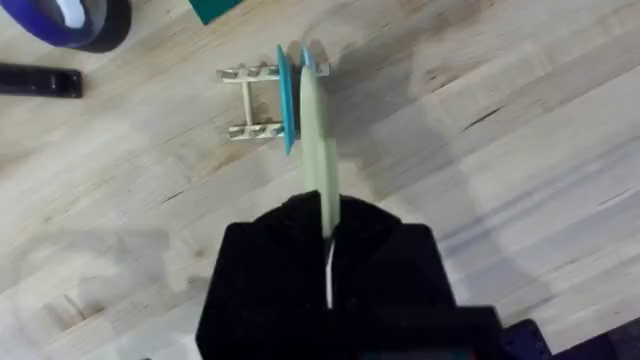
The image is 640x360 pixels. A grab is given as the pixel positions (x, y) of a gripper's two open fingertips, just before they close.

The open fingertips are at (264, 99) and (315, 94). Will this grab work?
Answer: Yes

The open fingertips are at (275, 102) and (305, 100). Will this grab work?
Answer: Yes

